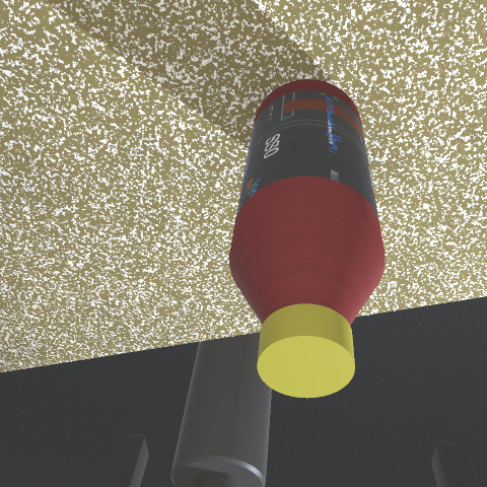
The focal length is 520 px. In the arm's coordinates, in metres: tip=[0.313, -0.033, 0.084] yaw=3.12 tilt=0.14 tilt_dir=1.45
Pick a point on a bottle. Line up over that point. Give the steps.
Bottle: pixel (306, 236)
Going straight down, the gripper lands at: (296, 221)
Error right in the picture ~ 0.003 m
Error up in the picture ~ -0.002 m
Picture right, in the arm's axes = (cos(yaw), sin(yaw)) = (cos(3.12), sin(3.12)) = (-1.000, 0.022)
Picture up, in the arm's axes = (-sin(yaw), cos(yaw)) = (-0.022, -1.000)
Move = error right * picture right + error up * picture up = 0.003 * (-1.000, 0.022) + (-0.002) * (-0.022, -1.000) = (-0.003, 0.002) m
New position = tip + move = (0.313, -0.033) + (-0.003, 0.002) = (0.310, -0.031) m
Length of the move = sqrt((-0.003)**2 + 0.002**2) = 0.004 m
Lined up to begin with (within 0.02 m)? 0.004 < 0.02, so yes
